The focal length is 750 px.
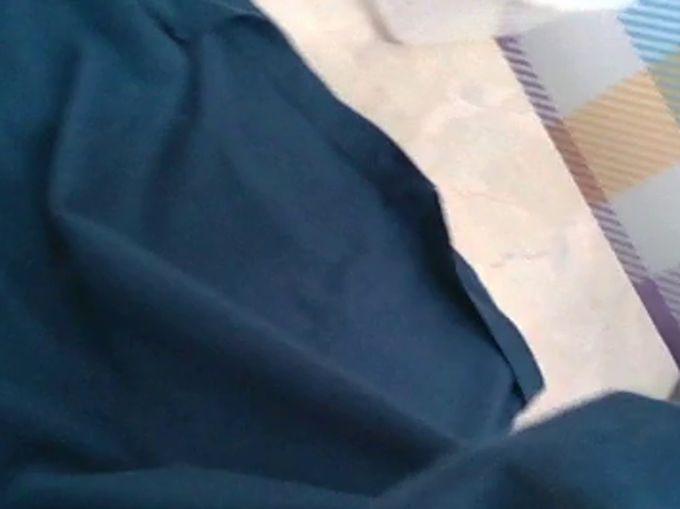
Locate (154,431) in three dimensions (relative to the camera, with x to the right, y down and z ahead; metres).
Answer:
(-0.066, 0.063, 0.264)

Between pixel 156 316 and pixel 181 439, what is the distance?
4.5 cm

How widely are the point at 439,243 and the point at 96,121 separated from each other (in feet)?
0.685

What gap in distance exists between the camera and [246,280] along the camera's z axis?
0.337m

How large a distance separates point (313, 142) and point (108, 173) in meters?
0.143

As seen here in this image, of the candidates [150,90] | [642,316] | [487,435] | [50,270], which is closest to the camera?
[50,270]

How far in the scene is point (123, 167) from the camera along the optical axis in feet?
1.017

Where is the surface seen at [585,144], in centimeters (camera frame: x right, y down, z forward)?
(23.1, -10.3, 71.4)

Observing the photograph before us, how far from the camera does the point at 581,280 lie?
58.4cm

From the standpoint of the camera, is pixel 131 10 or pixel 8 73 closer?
pixel 8 73

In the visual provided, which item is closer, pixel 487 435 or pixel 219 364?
pixel 219 364

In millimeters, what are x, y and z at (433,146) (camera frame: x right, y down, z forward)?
(64, -73, 516)

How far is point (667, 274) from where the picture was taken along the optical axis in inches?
27.80

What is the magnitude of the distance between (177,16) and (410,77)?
0.205 metres

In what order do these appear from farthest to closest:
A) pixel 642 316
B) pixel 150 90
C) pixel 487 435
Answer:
1. pixel 642 316
2. pixel 487 435
3. pixel 150 90

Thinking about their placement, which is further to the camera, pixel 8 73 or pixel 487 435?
pixel 487 435

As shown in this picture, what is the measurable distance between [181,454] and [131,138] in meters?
0.135

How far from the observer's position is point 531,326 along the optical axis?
508 millimetres

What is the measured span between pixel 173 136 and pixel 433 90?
26.1 cm

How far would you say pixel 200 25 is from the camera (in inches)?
15.05

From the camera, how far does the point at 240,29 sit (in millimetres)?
407

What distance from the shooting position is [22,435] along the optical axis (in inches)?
8.98

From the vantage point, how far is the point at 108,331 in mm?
271
